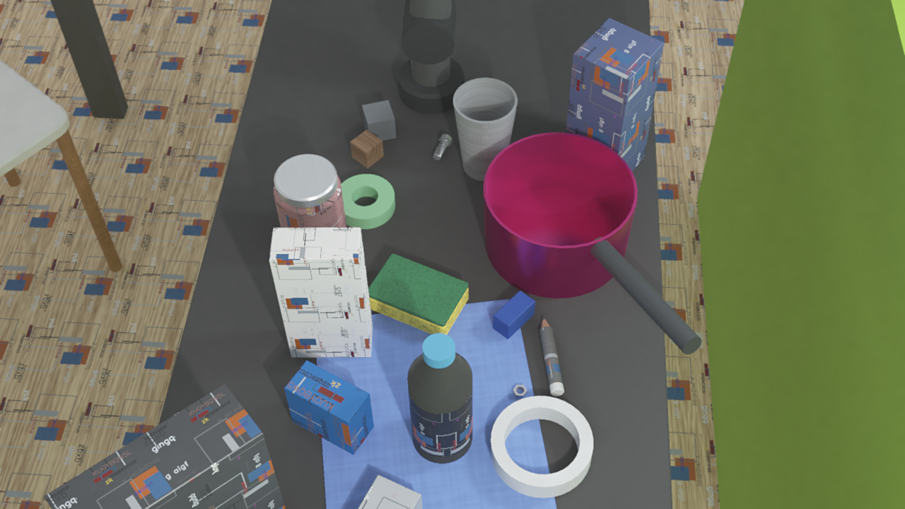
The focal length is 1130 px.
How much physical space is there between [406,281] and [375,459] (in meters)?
0.208

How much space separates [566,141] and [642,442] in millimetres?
361

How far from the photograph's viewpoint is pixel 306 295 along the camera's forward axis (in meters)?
1.140

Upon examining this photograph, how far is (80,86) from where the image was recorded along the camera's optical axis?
2854mm

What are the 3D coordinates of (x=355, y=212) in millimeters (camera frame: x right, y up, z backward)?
(-114, 50, -1336)

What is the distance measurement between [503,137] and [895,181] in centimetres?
43.6

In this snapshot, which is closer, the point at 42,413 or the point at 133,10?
the point at 42,413

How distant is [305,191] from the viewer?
1229 millimetres

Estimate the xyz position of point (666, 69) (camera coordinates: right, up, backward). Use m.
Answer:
(0.540, 0.467, -2.864)

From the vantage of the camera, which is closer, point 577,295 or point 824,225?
point 577,295

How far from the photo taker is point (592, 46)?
1.256 m

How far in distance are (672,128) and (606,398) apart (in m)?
1.648

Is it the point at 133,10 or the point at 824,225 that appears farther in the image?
the point at 133,10

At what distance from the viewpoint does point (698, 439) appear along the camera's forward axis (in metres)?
2.220

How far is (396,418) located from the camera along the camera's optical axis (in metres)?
1.184

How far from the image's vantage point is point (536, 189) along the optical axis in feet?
4.506

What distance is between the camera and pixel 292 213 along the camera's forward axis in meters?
1.240

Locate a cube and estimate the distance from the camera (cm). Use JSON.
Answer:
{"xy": [367, 148], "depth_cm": 138.6}
